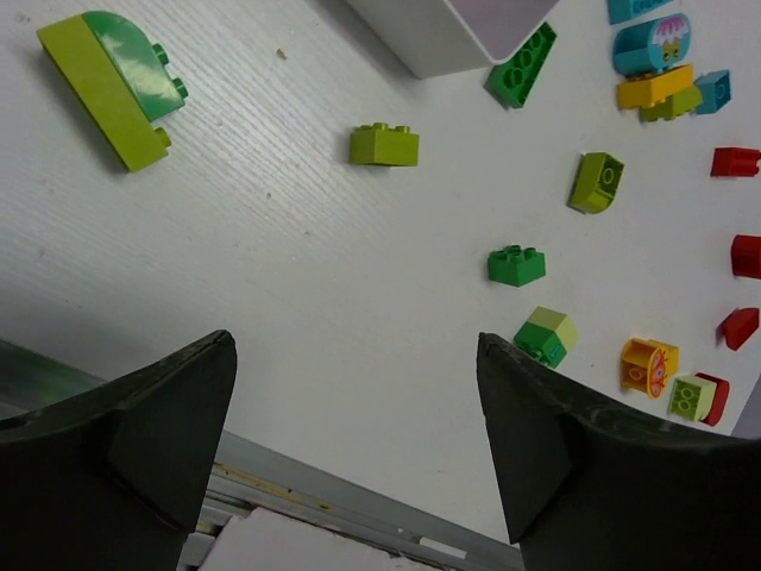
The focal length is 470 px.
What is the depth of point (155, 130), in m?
0.22
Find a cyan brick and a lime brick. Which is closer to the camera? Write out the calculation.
Cyan brick: pixel (652, 43), depth: about 38.1 cm
Lime brick: pixel (384, 143), depth: about 27.7 cm
Comparison: 27.7 < 38.1
Closer to the camera: lime brick
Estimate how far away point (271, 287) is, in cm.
29.3
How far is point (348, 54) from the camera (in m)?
0.29
